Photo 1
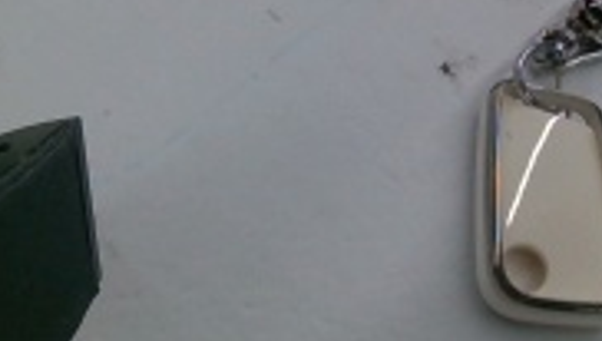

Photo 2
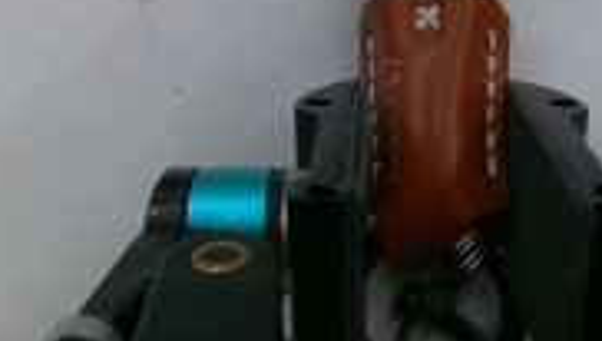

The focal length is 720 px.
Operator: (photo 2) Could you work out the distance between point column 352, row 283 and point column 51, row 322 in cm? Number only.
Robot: 6.2
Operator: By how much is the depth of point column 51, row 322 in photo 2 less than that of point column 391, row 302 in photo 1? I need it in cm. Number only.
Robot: 7.3
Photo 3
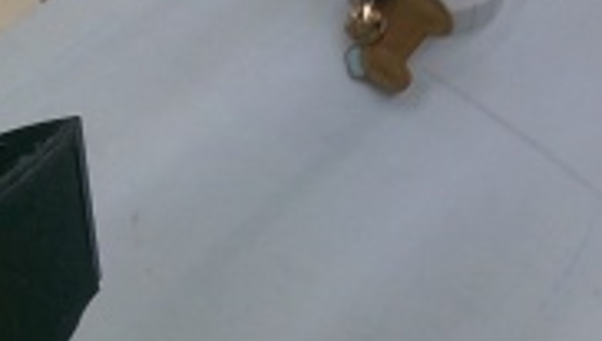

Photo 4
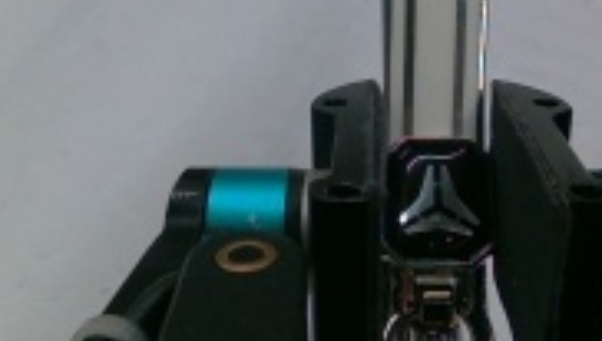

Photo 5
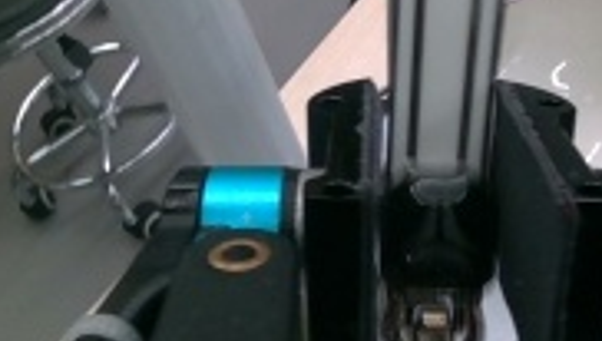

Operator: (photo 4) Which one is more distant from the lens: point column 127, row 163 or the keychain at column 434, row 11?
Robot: point column 127, row 163
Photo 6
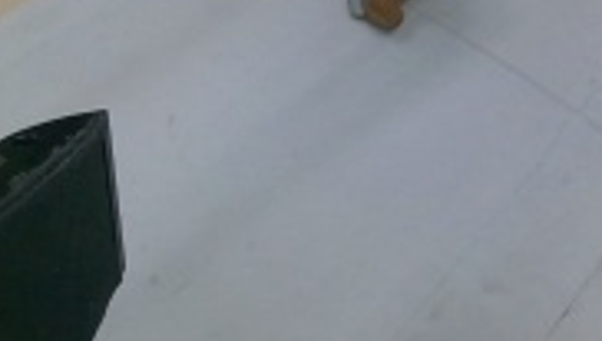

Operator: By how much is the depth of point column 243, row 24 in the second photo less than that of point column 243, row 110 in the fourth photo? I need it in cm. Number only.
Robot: 10.7
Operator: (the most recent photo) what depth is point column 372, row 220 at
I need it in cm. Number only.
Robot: 25.0
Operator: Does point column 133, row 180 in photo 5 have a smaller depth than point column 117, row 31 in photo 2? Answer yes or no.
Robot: No
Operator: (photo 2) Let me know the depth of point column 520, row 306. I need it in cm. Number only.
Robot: 8.7
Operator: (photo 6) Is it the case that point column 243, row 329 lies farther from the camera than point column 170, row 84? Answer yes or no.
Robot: No
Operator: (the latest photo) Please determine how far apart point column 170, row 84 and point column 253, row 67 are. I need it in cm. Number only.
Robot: 3.2
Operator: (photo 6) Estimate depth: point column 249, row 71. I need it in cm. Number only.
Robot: 28.5
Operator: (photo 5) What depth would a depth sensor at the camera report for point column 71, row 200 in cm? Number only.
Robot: 131.3
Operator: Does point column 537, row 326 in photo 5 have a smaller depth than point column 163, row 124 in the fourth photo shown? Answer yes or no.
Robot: Yes
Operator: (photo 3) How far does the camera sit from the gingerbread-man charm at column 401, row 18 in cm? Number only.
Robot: 24.5
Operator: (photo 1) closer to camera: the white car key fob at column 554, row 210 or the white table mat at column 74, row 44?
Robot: white car key fob
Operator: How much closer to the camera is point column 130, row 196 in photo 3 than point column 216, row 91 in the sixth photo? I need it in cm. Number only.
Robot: 4.3
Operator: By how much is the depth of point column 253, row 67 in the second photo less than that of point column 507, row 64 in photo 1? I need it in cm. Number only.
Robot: 10.5
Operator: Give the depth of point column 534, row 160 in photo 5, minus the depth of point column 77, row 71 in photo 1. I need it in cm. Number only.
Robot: -13.4
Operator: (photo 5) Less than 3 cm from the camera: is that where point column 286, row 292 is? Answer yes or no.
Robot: No
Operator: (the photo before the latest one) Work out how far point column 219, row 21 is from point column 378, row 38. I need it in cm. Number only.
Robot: 34.5
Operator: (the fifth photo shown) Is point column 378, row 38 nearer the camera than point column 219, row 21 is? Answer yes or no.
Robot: No
